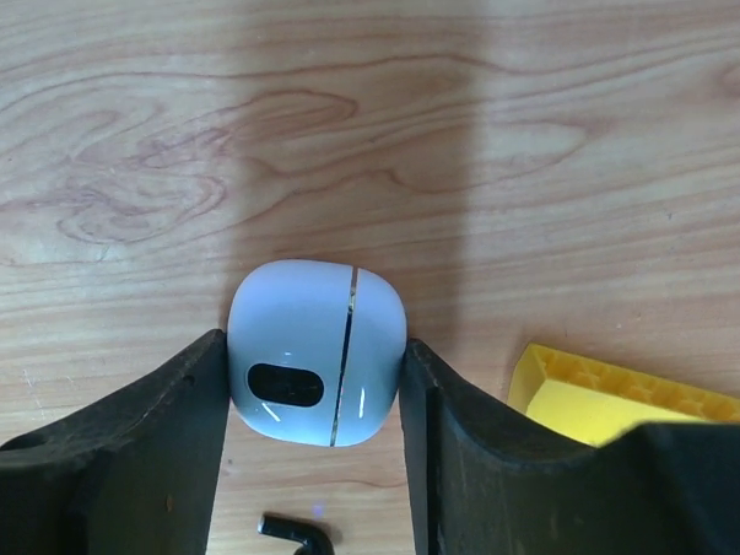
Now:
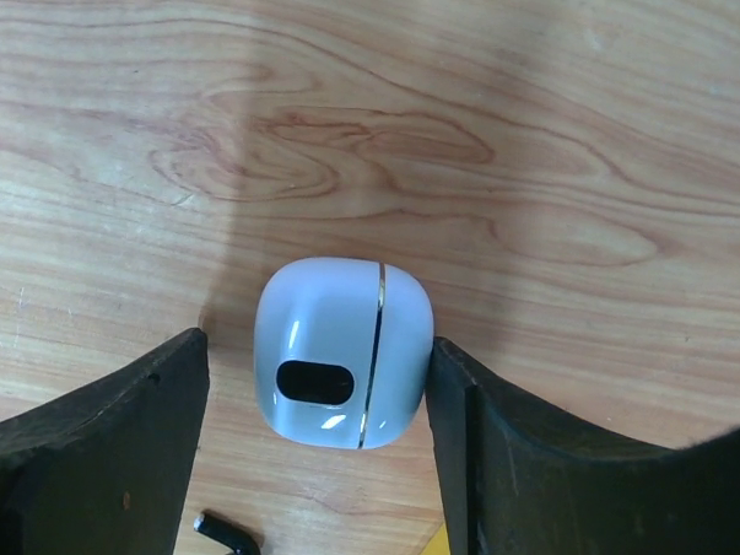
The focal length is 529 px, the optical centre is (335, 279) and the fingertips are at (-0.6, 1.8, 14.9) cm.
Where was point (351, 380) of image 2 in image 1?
[320, 383]
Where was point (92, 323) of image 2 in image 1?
[90, 382]
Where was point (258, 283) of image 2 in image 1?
[210, 303]
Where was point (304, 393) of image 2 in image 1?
[277, 396]
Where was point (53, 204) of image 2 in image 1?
[9, 294]
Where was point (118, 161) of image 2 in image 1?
[37, 240]
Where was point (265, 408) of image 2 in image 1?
[244, 414]
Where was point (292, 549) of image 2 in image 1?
[355, 529]
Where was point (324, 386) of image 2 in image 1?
[295, 389]
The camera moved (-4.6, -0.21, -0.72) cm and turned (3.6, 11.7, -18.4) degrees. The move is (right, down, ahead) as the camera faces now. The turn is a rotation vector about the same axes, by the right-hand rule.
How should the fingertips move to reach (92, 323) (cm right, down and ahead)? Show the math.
In image 1: (90, 382)
Lens distortion: small
Without the rotation = (90, 382) rotated by (-3.6, -11.7, 18.4) degrees = (-89, 319)
Shift in x = -89 − 92 = -181 px
Pixels from centre = -89 − 335 = -424 px
Depth = (focal length × move right − pixels from centre × move ahead) / shift = (529 × (-4.6) − (-424) × (-0.72)) / (-181) = (-2433.4 − 305.28) / (-181) = -2738.68 / (-181) = 15.1 cm
Right of the camera = (x − centre x) × depth / focal length = (92 − 335) × 15.1 / 529 = -6.9 cm
Down from the camera = (y − centre y) × depth / focal length = (323 − 279) × 15.1 / 529 = 1.3 cm
From the fingertips = (right, down, depth) − fingertips = (-6.9, 1.3, 15.1) − (-0.6, 1.8, 14.9) = (-6.3, -0.5, 0.2) cm
Between the fingers? no
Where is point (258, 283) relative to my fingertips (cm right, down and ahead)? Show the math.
In image 1: (210, 303)
Lens distortion: small
Without the rotation = (210, 303) rotated by (-3.6, -11.7, 18.4) degrees = (83, 277)
Shift in x = 83 − 258 = -175 px
Pixels from centre = 83 − 335 = -252 px
Depth = (focal length × move right − pixels from centre × move ahead) / shift = (529 × (-4.6) − (-252) × (-0.72)) / (-175) = (-2433.4 − 181.44) / (-175) = -2614.84 / (-175) = 14.9 cm
Right of the camera = (x − centre x) × depth / focal length = (258 − 335) × 14.9 / 529 = -2.2 cm
Down from the camera = (y − centre y) × depth / focal length = (283 − 279) × 14.9 / 529 = 0.1 cm
From the fingertips = (right, down, depth) − fingertips = (-2.2, 0.1, 14.9) − (-0.6, 1.8, 14.9) = (-1.6, -1.7, 0.0) cm
Between the fingers? maybe
